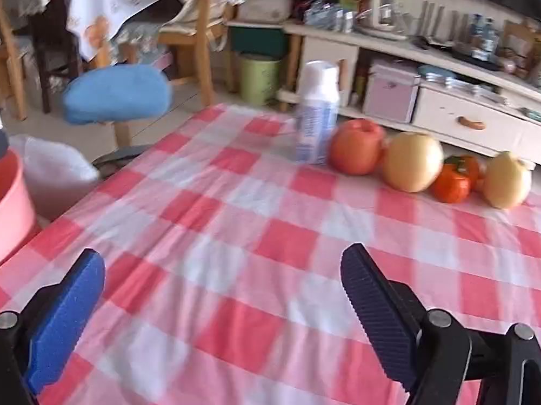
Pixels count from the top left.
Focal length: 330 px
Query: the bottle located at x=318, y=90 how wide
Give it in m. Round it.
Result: 0.05 metres
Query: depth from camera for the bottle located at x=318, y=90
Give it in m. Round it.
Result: 0.39 metres
